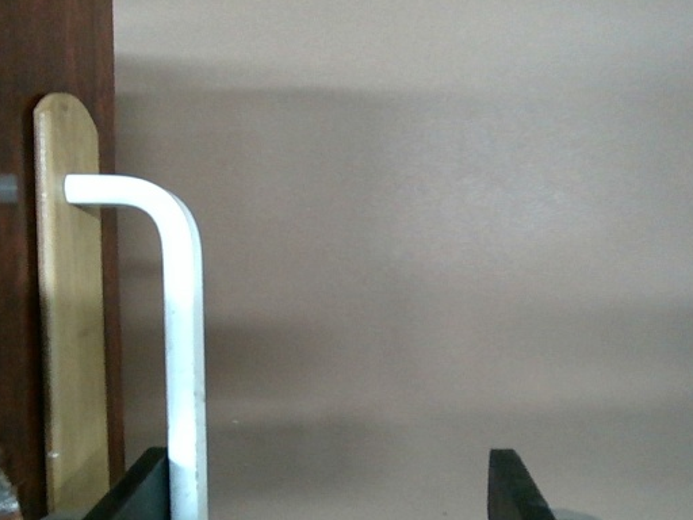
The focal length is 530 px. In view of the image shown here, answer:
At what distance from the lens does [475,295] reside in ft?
0.927

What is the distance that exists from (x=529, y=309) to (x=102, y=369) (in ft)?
0.698

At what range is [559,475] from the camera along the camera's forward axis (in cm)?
28.0

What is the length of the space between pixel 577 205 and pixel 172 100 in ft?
0.739

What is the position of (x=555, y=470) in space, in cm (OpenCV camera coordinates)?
(11.6, 11.7, 28.0)

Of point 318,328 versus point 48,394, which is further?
point 318,328

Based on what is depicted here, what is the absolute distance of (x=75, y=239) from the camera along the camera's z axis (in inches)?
5.79

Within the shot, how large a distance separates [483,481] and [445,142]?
0.614 ft

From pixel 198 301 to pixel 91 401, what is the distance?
50 mm

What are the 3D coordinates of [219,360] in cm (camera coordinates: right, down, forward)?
(-6.9, 5.5, 28.7)

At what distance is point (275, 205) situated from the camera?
0.286m

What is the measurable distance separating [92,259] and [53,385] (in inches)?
1.47

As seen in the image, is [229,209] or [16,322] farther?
[229,209]

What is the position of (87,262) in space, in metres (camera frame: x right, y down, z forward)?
(-0.074, 0.001, 0.153)

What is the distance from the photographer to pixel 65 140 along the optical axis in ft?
0.472

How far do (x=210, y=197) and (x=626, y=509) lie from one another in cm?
28.8

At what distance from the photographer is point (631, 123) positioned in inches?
11.03

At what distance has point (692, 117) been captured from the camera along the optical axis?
0.915ft

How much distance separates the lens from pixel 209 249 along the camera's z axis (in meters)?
0.288

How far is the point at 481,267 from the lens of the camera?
282mm
